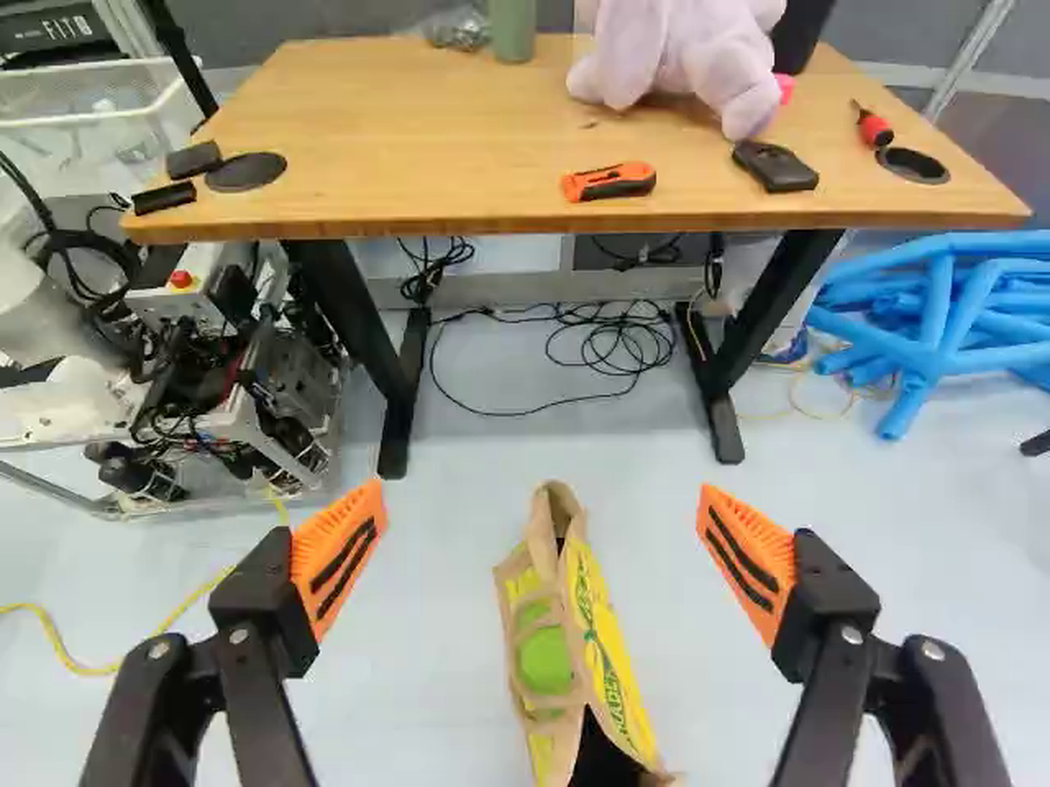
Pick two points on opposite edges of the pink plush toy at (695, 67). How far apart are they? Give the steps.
Actual span ~ 24.0 cm
Edge pixels: (579, 61), (771, 71)
Span in the image = sqrt((771 - 579)**2 + (71 - 61)**2) = 192 px
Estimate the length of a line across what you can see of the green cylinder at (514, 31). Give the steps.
Actual span ~ 6.7 cm
Edge pixels: (491, 31), (535, 31)
Span in the image = 535 - 491 = 44 px
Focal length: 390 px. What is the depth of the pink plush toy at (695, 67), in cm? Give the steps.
Distance = focal length * actual span / span in the image = 390 * 24.0 / 192 = 48.8 cm
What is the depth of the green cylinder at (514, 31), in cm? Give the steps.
Distance = focal length * actual span / span in the image = 390 * 6.7 / 44 = 59.4 cm
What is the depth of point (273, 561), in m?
0.123
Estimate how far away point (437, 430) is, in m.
1.061
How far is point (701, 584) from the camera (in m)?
0.870
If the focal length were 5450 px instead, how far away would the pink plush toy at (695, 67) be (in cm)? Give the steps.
Distance = focal length * actual span / span in the image = 5450 * 24.0 / 192 = 681.2 cm
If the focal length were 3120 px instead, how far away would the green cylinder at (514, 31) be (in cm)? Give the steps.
Distance = focal length * actual span / span in the image = 3120 * 6.7 / 44 = 475.1 cm
